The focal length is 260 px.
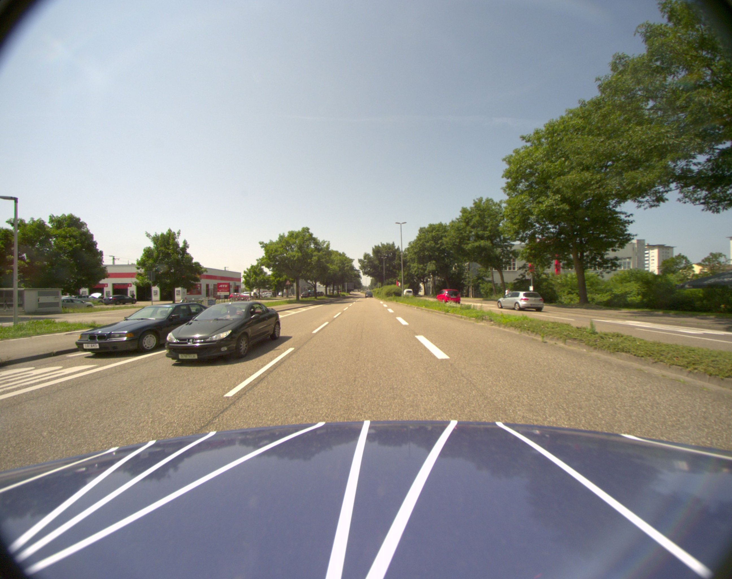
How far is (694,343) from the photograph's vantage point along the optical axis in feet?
25.1

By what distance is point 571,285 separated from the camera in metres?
35.4

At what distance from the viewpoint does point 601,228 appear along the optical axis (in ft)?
71.2

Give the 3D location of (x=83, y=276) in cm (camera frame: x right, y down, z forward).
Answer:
(-2855, -158, 2582)

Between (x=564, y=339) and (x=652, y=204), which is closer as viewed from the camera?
(x=564, y=339)

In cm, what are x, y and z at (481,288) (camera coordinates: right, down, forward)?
(2411, -89, 5411)

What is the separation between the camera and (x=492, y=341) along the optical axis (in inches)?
312

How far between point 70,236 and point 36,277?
4.42 m

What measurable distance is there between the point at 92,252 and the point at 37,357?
88.6 ft

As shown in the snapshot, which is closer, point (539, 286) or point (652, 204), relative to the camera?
point (652, 204)

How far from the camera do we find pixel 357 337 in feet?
30.8

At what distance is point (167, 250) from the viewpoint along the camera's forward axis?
27.6 meters

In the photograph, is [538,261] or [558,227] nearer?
[558,227]

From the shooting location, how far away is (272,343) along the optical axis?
8659 millimetres

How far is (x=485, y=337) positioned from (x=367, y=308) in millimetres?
15142

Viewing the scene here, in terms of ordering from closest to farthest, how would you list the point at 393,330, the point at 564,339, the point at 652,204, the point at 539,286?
the point at 564,339 → the point at 393,330 → the point at 652,204 → the point at 539,286

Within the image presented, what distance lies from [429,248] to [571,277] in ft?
80.1

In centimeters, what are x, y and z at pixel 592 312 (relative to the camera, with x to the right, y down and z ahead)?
(1515, 136, 1727)

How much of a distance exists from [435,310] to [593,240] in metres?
13.8

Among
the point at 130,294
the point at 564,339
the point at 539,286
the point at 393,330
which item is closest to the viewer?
the point at 564,339

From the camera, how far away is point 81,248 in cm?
2405

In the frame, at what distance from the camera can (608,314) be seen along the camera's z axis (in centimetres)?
1617

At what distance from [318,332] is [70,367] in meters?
7.03
